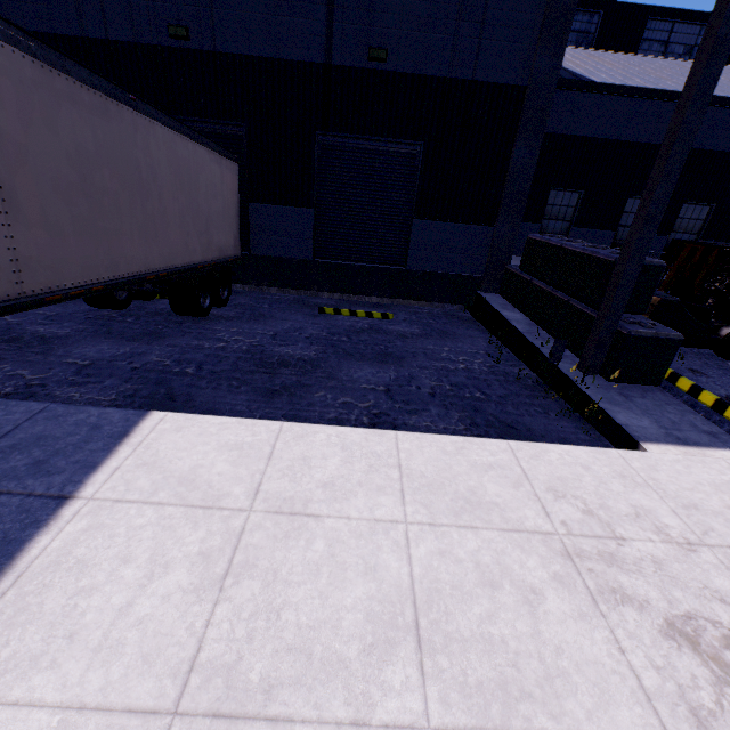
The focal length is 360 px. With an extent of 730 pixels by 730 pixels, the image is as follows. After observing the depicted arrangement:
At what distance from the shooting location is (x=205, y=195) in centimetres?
848

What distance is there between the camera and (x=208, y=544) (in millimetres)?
2609

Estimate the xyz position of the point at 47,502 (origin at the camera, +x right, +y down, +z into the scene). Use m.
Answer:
(-2.44, 1.06, 2.81)

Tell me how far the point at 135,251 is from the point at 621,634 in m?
7.51

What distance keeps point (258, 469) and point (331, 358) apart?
13.7 feet

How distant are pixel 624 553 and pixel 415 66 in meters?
11.4

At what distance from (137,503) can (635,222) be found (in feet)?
24.1

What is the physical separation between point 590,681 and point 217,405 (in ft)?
15.7

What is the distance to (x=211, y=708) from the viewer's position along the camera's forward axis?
1.81 metres

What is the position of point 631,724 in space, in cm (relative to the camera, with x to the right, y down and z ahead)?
(139, 188, 190)

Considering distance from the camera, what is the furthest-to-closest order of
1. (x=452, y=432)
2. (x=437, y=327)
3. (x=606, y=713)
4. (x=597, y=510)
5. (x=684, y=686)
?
(x=437, y=327) > (x=452, y=432) > (x=597, y=510) > (x=684, y=686) > (x=606, y=713)

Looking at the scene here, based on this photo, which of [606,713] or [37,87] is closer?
[606,713]

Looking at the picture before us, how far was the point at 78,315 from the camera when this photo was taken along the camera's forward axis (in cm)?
843

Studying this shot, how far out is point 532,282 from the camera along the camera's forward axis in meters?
9.44

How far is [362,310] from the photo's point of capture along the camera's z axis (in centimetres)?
1080

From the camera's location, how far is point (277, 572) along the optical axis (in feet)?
8.12

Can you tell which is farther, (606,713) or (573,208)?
(573,208)

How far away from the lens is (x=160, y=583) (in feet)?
7.66

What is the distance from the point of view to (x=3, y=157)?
376cm

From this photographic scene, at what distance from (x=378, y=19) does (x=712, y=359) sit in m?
11.1

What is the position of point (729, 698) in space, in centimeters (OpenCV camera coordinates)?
(205, 187, 205)

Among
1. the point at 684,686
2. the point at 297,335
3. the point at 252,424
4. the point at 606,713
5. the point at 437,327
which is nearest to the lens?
the point at 606,713

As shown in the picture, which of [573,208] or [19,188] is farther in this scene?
[573,208]
